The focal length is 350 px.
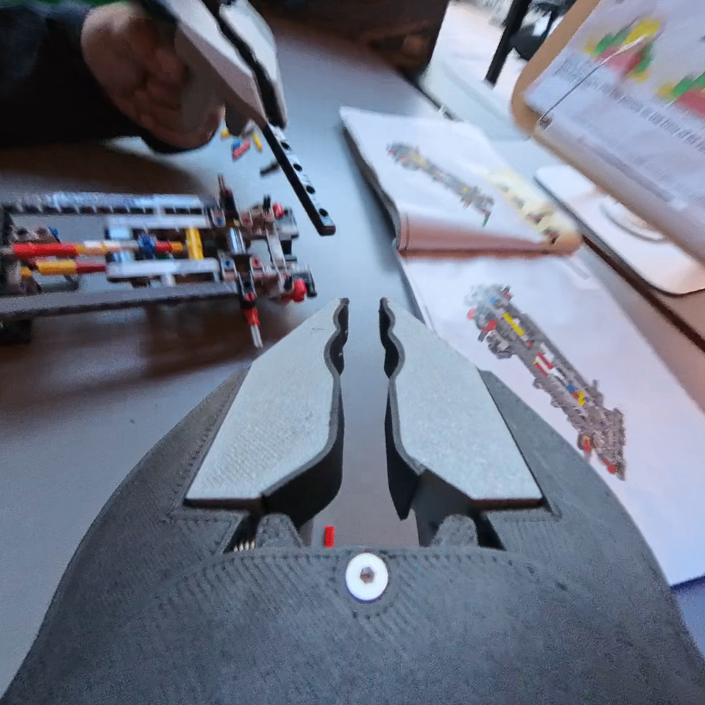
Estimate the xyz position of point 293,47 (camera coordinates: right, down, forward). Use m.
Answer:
(-0.090, -0.477, 0.526)

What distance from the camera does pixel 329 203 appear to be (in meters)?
0.323

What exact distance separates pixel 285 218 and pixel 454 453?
0.711 ft

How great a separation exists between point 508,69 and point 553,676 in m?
3.291

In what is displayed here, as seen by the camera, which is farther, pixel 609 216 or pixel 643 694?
pixel 609 216

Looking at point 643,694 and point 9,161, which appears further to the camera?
point 9,161

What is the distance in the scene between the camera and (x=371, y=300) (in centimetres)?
26.5

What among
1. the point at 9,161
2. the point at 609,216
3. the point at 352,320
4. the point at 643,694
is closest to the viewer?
the point at 643,694

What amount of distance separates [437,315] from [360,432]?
11.0 centimetres

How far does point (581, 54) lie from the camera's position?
318 millimetres

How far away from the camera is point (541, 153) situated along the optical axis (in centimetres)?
47.1

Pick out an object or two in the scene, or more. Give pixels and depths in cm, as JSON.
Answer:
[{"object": "brick model", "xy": [128, 252], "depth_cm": 19.3}]

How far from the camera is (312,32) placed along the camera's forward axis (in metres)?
0.579

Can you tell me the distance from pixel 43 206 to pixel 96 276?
54mm

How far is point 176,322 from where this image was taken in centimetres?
22.6

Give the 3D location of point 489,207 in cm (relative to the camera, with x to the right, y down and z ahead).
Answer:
(13.4, -14.2, 32.8)

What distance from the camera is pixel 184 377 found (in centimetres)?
20.7

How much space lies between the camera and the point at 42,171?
28.0cm
